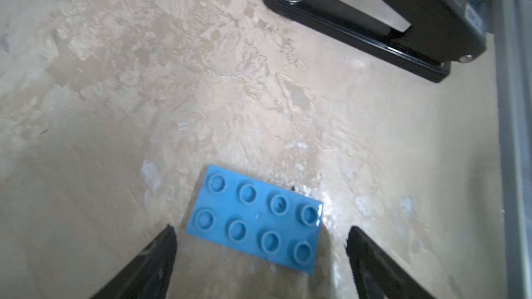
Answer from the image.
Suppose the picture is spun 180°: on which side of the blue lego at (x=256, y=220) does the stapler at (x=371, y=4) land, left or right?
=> left
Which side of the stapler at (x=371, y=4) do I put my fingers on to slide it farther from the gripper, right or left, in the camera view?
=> left
